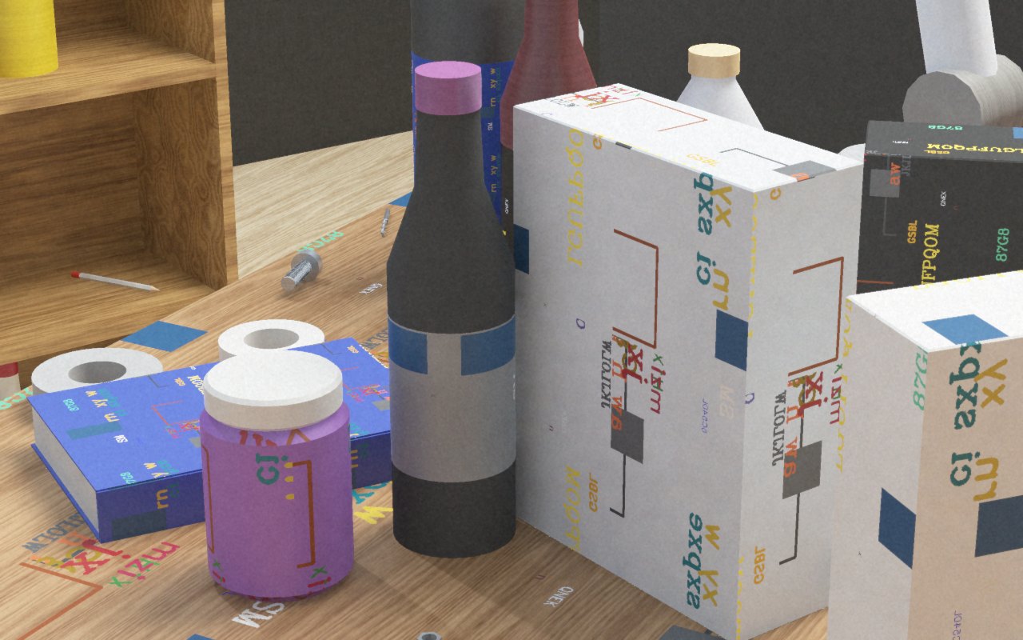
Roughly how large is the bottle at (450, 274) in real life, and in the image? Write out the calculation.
Actual size ≈ 23.5 cm
Opposite edges: (450, 62), (450, 558)
Apparent size = 558 - 62 = 496 px
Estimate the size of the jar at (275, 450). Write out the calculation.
Actual size ≈ 11.5 cm
Opposite edges: (270, 350), (284, 602)
Apparent size = sqrt((284 - 270)^2 + (602 - 350)^2) = 252 px
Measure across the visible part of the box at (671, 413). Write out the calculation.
Actual size ≈ 22.5 cm
Opposite edges: (661, 601), (690, 106)
Apparent size = sqrt((690 - 661)^2 + (601 - 106)^2) = 496 px
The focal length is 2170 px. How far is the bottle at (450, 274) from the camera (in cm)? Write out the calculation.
Depth = focal length * actual size / apparent size = 2170 * 23.5 / 496 = 102.8 cm
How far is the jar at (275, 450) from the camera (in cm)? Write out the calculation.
Depth = focal length * actual size / apparent size = 2170 * 11.5 / 252 = 99.0 cm
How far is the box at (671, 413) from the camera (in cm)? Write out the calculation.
Depth = focal length * actual size / apparent size = 2170 * 22.5 / 496 = 98.4 cm
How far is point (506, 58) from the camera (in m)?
1.306
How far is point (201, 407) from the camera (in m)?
1.129
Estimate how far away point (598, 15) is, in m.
4.458
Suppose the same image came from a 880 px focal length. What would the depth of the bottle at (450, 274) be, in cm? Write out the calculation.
Depth = focal length * actual size / apparent size = 880 * 23.5 / 496 = 41.7 cm
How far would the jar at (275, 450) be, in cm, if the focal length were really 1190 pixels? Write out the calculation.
Depth = focal length * actual size / apparent size = 1190 * 11.5 / 252 = 54.3 cm
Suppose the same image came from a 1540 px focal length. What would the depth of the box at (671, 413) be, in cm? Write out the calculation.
Depth = focal length * actual size / apparent size = 1540 * 22.5 / 496 = 69.9 cm
